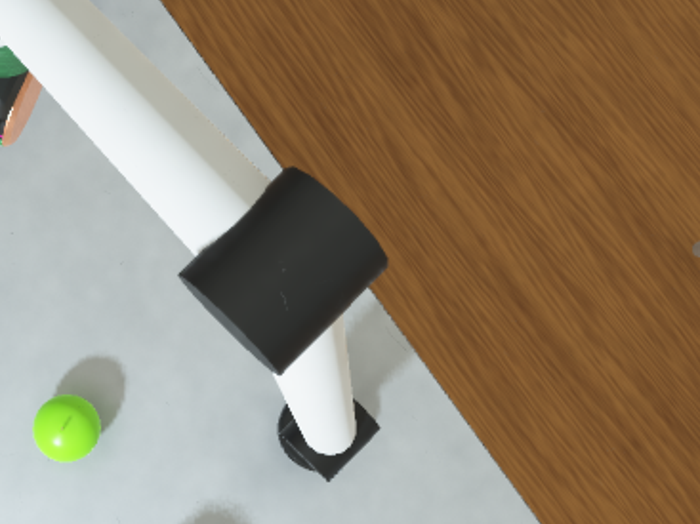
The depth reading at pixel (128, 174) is 21.8 in.
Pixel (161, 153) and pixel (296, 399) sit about 10.2 in from each other.
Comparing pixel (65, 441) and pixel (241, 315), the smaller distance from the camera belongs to pixel (241, 315).
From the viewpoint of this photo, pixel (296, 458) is 46.0 in away.
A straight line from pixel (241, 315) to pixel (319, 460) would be 23.4 in long.
